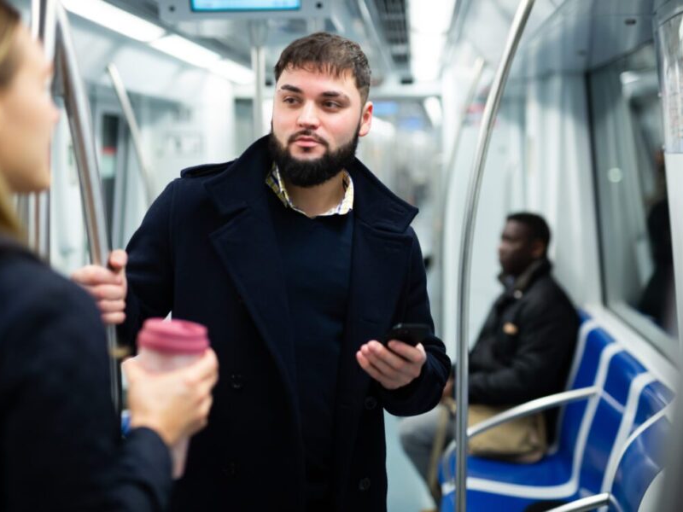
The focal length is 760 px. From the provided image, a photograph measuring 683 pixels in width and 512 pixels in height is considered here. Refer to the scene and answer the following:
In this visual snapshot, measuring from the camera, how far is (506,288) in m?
4.42

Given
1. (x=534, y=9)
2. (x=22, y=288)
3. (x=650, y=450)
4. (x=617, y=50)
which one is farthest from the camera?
(x=617, y=50)

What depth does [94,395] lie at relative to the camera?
85 cm

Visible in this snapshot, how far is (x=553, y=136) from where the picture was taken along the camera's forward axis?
475 cm

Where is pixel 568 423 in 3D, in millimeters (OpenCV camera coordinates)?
(1126, 834, 3800)

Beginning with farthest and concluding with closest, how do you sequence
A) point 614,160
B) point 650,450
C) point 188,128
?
point 188,128
point 614,160
point 650,450

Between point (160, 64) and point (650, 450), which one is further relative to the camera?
point (160, 64)

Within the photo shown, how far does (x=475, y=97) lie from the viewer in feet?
21.1

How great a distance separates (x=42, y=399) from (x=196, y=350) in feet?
0.81

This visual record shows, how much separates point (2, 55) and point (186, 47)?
3951 millimetres

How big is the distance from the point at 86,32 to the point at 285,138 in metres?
2.37

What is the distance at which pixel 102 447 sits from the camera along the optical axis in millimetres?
851

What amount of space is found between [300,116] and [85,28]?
236 centimetres

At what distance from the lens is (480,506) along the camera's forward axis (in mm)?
3321

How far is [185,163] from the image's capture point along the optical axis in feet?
18.7

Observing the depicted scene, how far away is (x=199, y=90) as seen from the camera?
558 cm

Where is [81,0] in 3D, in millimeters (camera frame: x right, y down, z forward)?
(-1122, -1104, 3292)

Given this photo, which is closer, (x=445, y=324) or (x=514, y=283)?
(x=514, y=283)

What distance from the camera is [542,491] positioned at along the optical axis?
348 cm

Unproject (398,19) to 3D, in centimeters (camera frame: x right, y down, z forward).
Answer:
(36, -151, 486)

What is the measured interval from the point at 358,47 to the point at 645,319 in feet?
9.18

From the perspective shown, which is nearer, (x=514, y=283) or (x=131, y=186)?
(x=514, y=283)

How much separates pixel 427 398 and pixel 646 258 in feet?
12.6
